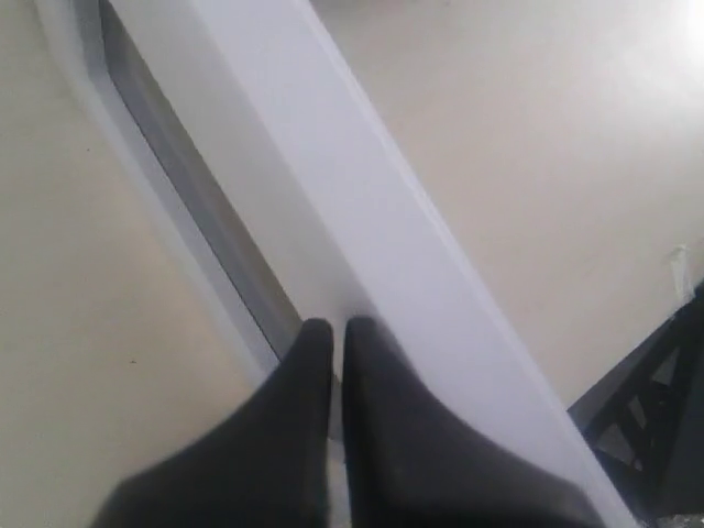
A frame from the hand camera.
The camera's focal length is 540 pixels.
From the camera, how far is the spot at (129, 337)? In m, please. ~0.340 metres
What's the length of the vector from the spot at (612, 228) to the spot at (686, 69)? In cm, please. ~22.6 centimetres
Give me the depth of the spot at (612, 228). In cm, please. ~48.8 centimetres
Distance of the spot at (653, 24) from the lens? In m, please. ~0.581 metres
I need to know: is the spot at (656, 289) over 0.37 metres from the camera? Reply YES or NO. YES
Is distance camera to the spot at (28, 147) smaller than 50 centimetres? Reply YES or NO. YES
